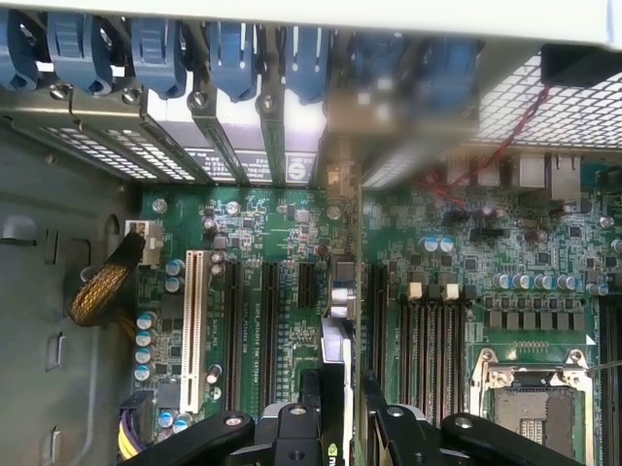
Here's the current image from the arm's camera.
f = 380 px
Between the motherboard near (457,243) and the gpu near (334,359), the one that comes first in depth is the gpu.
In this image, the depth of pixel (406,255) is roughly 226 millimeters.
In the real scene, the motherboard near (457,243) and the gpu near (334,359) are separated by 138 millimeters, point to point.
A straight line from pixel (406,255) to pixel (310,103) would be 137 millimeters long.
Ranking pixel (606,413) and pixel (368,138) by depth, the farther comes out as pixel (606,413).
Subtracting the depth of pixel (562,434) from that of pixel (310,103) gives -112 millimeters.
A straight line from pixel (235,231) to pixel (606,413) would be 247 millimeters long.
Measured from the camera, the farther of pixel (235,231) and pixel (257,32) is pixel (235,231).
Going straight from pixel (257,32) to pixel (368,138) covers 46 millimeters.
